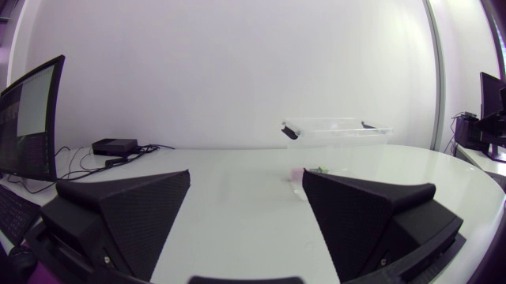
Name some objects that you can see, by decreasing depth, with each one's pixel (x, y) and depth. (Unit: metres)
black cable: [149, 148]; 0.783 m
black cable: [149, 148]; 0.781 m
clear plastic bin: [329, 145]; 0.356 m

